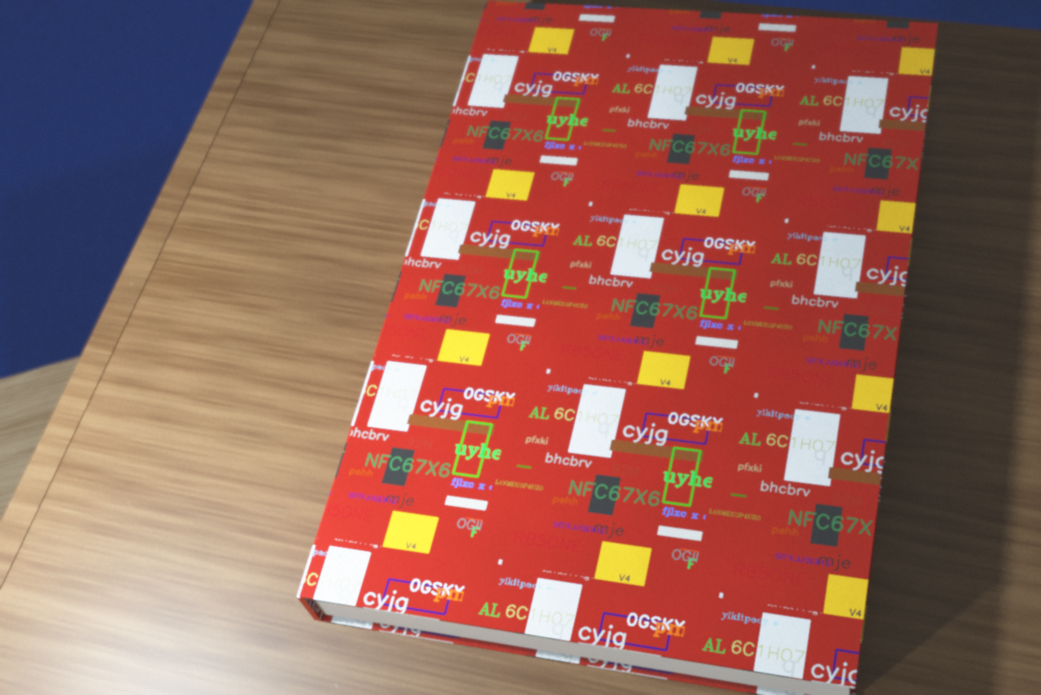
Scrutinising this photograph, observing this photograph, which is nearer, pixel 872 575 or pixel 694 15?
pixel 872 575

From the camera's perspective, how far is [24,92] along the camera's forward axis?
2439 millimetres

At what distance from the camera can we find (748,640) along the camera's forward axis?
1.270ft

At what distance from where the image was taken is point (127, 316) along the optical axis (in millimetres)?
499

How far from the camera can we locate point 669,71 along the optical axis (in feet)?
1.61

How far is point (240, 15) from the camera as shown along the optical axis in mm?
2446

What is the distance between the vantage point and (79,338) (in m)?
2.16

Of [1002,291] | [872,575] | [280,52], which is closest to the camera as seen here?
[872,575]

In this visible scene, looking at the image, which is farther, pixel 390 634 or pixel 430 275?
pixel 430 275

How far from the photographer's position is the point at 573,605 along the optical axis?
40.0 centimetres

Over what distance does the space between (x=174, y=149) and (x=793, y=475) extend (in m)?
2.03

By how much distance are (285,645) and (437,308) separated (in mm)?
108

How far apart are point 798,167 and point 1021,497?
11.9cm

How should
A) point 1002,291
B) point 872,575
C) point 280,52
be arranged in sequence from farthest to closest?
point 280,52 → point 1002,291 → point 872,575

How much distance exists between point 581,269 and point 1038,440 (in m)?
0.14

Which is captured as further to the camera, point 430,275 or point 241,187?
point 241,187

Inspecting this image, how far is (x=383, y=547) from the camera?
0.42 m

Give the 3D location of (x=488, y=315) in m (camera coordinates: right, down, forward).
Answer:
(-0.010, -0.010, 0.453)

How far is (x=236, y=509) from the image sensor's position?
0.46m

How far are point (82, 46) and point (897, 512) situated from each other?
2274 millimetres

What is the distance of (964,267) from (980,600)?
4.18 inches

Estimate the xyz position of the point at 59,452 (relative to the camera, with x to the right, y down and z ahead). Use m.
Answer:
(-0.145, 0.033, 0.476)

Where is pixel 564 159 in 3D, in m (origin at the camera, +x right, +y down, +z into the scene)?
(0.014, -0.059, 0.479)
